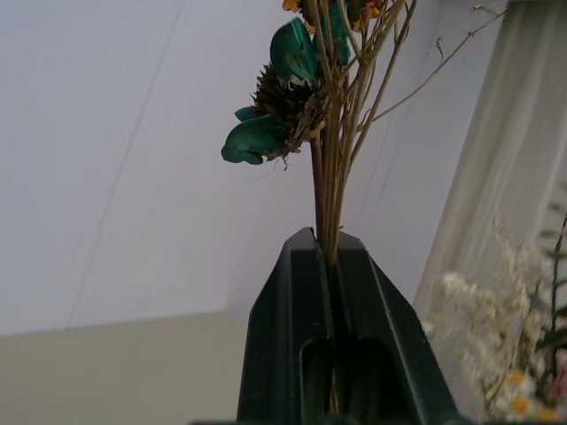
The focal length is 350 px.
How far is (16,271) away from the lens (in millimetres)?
460

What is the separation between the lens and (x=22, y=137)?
0.421m

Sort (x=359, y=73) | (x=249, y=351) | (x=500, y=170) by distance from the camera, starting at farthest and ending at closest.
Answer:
(x=500, y=170) → (x=359, y=73) → (x=249, y=351)

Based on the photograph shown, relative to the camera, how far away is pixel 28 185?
44.1cm

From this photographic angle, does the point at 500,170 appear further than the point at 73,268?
Yes

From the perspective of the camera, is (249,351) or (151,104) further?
(151,104)

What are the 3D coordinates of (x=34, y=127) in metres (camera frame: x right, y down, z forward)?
(-0.307, -0.109, 0.429)

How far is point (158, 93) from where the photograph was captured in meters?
0.551

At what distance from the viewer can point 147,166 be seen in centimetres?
57.7

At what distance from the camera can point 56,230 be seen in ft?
1.597

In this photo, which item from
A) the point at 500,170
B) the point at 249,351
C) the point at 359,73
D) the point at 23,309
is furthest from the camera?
the point at 500,170

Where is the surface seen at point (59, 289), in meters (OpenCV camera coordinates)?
(-0.332, 0.111, 0.516)

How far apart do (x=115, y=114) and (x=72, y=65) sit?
84 millimetres

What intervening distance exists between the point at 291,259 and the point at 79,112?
0.500 metres

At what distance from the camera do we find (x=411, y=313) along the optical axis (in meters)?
0.066

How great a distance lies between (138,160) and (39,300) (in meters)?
0.250

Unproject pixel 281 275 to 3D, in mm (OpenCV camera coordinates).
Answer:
(0, 13, 72)

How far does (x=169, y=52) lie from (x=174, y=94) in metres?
0.064

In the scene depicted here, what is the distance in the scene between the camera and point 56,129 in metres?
0.448

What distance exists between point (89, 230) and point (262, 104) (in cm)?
51.5

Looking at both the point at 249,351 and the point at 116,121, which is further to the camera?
the point at 116,121

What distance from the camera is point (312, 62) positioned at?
91 mm

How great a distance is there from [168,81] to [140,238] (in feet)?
0.886
